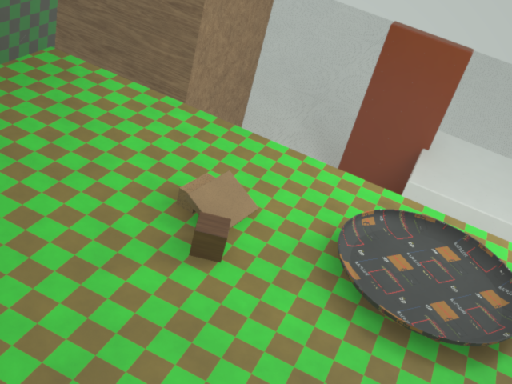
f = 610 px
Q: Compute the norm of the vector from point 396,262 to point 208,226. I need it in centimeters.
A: approx. 28.7 centimeters
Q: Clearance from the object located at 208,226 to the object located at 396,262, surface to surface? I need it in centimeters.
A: approx. 15.4 centimeters
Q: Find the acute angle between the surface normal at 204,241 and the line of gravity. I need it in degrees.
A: approx. 90°
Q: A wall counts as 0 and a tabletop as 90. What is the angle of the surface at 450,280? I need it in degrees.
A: approx. 90°
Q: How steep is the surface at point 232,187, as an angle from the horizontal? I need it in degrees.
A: approx. 27°
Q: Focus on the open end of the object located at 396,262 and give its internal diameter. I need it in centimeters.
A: approx. 26.8 centimeters
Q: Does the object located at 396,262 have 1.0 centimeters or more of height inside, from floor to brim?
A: yes
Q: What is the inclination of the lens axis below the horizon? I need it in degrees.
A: approx. 32°
